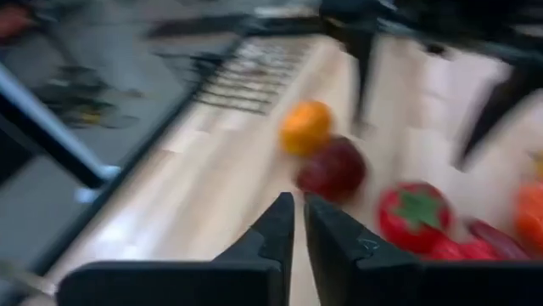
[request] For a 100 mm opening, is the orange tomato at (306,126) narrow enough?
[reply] yes
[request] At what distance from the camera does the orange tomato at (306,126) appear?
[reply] 14.3 in
